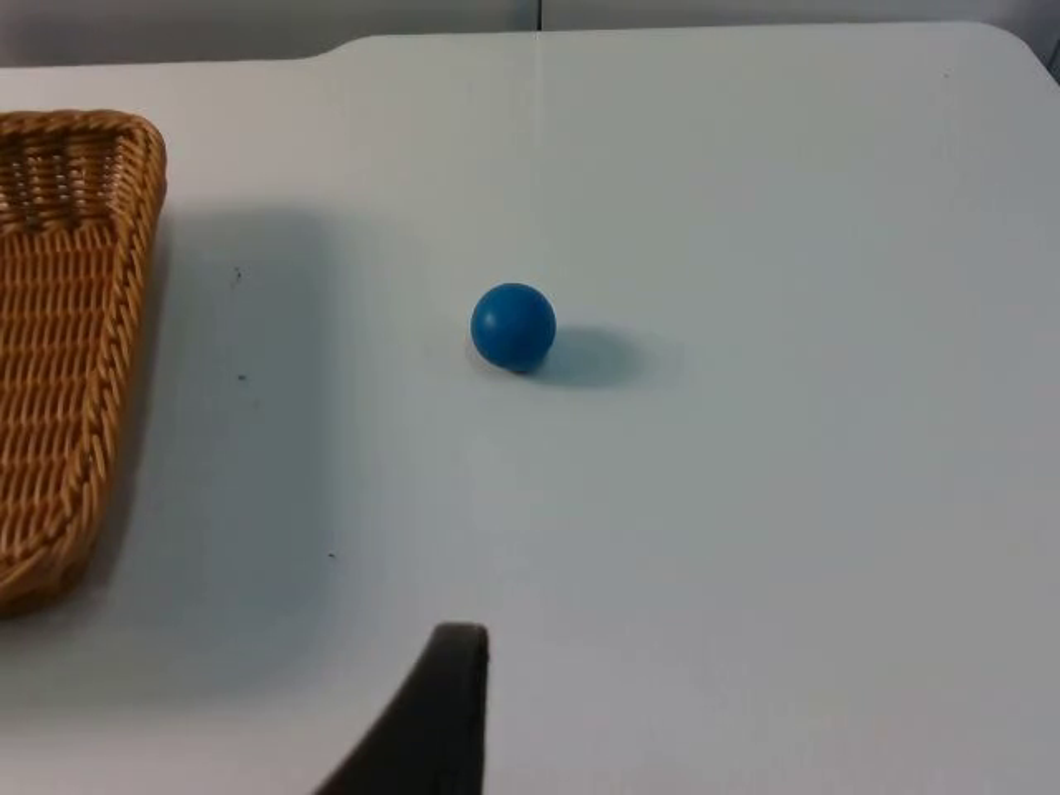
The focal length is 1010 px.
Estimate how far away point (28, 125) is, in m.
0.512
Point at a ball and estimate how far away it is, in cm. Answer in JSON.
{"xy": [510, 323], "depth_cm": 46.7}
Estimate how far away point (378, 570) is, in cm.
42.2
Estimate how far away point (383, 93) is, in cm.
64.1
